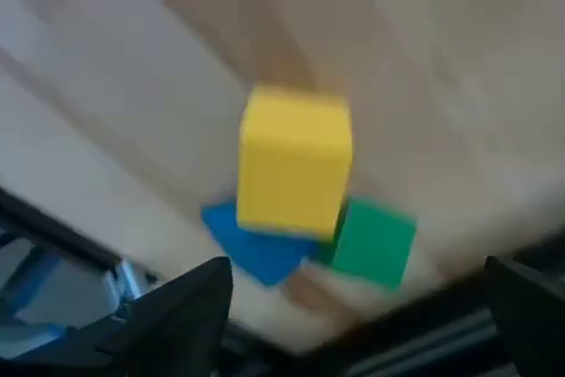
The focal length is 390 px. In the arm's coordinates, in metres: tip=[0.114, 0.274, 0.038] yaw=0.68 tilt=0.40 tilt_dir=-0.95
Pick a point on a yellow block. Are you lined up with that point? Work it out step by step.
Yellow block: pixel (295, 177)
Where the gripper would land: (363, 172)
Gap right in the picture ≈ -0.022 m
Gap up in the picture ≈ 0.018 m
Picture right, in the arm's axes = (cos(yaw), sin(yaw)) = (cos(0.68), sin(0.68)) = (0.778, 0.629)
Picture up, in the arm's axes = (-sin(yaw), cos(yaw)) = (-0.629, 0.778)
Move = gap right · picture right + gap up · picture up = -0.022 · (0.778, 0.629) + 0.018 · (-0.629, 0.778) = (-0.028, 0.000) m
Target = tip + move = (0.114, 0.274) + (-0.028, 0.000) = (0.086, 0.274) m
Length of the move = √((-0.028)² + 0.000²) = 0.028 m
Lined up (within 0.02 m)? 0.028 ≥ 0.02, so no
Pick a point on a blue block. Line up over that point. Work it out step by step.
Blue block: pixel (259, 251)
Where the gripper would land: (363, 172)
Gap right in the picture ≈ -0.041 m
Gap up in the picture ≈ -0.030 m
Picture right, in the arm's axes = (cos(yaw), sin(yaw)) = (cos(0.68), sin(0.68)) = (0.778, 0.629)
Picture up, in the arm's axes = (-sin(yaw), cos(yaw)) = (-0.629, 0.778)
Move = gap right · picture right + gap up · picture up = -0.041 · (0.778, 0.629) + (-0.030) · (-0.629, 0.778) = (-0.013, -0.049) m
Target = tip + move = (0.114, 0.274) + (-0.013, -0.049) = (0.101, 0.225) m
Length of the move = √((-0.013)² + (-0.049)²) = 0.051 m
Lined up already (within 0.02 m)? 0.051 ≥ 0.02, so no
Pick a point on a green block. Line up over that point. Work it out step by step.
Green block: pixel (374, 243)
Where the gripper would land: (363, 172)
Gap right in the picture ≈ 0.005 m
Gap up in the picture ≈ -0.025 m
Picture right, in the arm's axes = (cos(yaw), sin(yaw)) = (cos(0.68), sin(0.68)) = (0.778, 0.629)
Picture up, in the arm's axes = (-sin(yaw), cos(yaw)) = (-0.629, 0.778)
Move = gap right · picture right + gap up · picture up = 0.005 · (0.778, 0.629) + (-0.025) · (-0.629, 0.778) = (0.020, -0.016) m
Target = tip + move = (0.114, 0.274) + (0.020, -0.016) = (0.134, 0.258) m
Length of the move = √(0.020² + (-0.016)²) = 0.026 m
Lined up already (within 0.02 m)? 0.026 ≥ 0.02, so no
